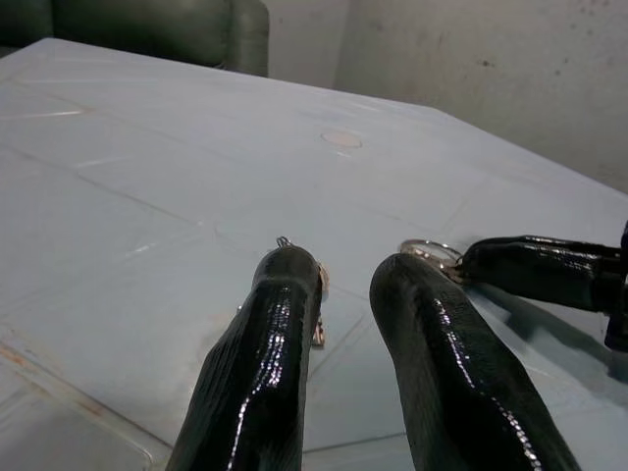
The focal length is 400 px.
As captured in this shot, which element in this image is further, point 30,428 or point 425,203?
point 425,203

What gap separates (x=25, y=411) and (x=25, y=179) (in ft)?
0.55

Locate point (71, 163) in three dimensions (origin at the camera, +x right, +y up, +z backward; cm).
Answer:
(-16.8, 4.8, -26.2)

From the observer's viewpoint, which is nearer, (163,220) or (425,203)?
(163,220)

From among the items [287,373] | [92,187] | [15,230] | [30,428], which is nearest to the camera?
[287,373]

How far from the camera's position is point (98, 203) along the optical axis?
0.23 metres

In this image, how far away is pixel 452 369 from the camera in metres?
0.06

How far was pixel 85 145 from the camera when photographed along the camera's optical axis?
29.4 centimetres

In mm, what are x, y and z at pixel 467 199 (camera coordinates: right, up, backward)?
(138, 33, -375)

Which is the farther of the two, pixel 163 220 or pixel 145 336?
pixel 163 220

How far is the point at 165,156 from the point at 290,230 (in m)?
0.14

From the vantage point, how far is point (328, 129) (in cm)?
50.7

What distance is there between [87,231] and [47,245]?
2.1cm

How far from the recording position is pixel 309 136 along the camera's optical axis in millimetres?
455

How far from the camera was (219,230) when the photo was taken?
227 millimetres

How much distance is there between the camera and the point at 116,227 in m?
0.21

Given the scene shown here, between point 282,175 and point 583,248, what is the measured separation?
0.708 feet

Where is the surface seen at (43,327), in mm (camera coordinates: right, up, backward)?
(-102, -34, -142)

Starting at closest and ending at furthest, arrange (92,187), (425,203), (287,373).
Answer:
(287,373)
(92,187)
(425,203)

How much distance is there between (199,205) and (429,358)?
8.26 inches

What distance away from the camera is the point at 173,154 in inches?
12.48

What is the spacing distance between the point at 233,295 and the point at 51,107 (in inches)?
12.03

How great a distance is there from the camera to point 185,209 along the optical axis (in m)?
0.24
